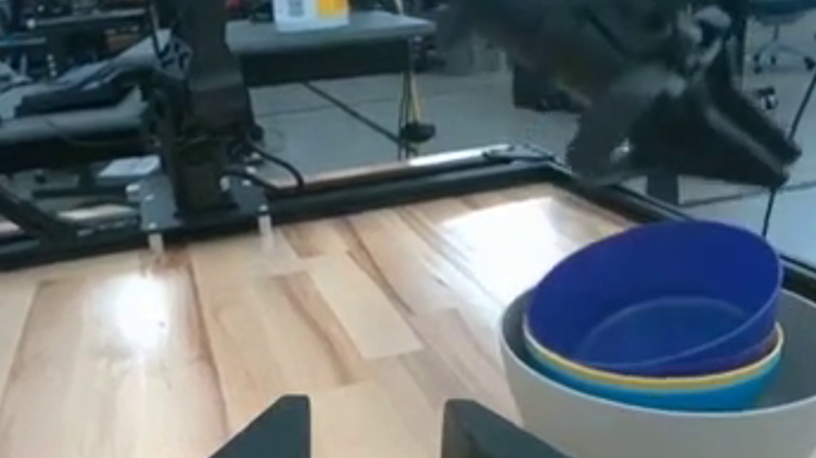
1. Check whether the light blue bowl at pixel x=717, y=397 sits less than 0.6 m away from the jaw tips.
Yes.
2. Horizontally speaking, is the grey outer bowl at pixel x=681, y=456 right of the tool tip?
Yes.
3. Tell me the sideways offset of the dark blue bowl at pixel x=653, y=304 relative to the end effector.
It's 0.175 m right.
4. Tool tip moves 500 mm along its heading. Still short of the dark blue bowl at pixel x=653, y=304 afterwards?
No.
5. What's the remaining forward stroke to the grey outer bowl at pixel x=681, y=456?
That'd be 0.183 m.
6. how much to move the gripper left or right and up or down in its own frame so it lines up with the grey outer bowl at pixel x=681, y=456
It's 0.143 m right and 0.122 m down.
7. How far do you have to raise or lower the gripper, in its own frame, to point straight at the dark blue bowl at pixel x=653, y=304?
The up/down move of the end effector in its own frame that lines it up with the dark blue bowl at pixel x=653, y=304 is 0.099 m down.
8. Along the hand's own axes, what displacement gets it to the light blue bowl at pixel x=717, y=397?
Go 0.164 m right, 0.104 m down and 0.202 m forward.
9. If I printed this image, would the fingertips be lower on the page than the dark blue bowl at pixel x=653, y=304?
Yes.
